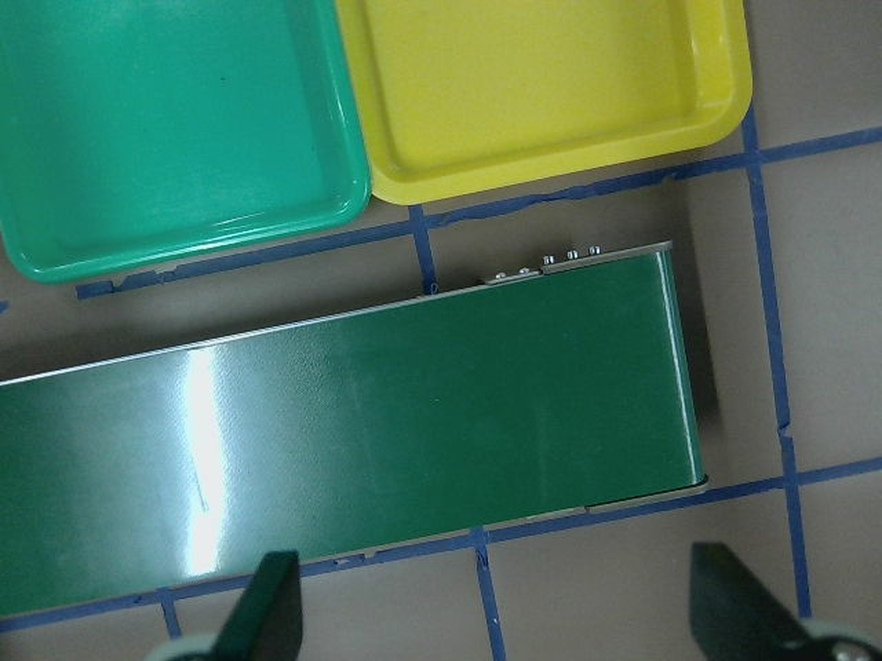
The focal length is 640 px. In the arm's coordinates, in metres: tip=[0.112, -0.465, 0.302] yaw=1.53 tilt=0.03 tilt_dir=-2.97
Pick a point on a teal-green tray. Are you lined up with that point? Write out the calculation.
Teal-green tray: pixel (172, 130)
Where the gripper would land: (467, 394)
Offset right in the picture ≈ -0.197 m
Offset up in the picture ≈ 0.177 m
Picture right, in the arm's axes = (cos(yaw), sin(yaw)) = (cos(1.53), sin(1.53)) = (0.041, 0.999)
Picture up, in the arm's axes = (-sin(yaw), cos(yaw)) = (-0.999, 0.041)
Move = offset right × picture right + offset up × picture up = -0.197 × (0.041, 0.999) + 0.177 × (-0.999, 0.041) = (-0.185, -0.190) m
Target = tip + move = (0.112, -0.465) + (-0.185, -0.190) = (-0.073, -0.655) m
Length of the move = √((-0.185)² + (-0.190)²) = 0.265 m
Lined up (within 0.02 m)? 0.265 ≥ 0.02, so no
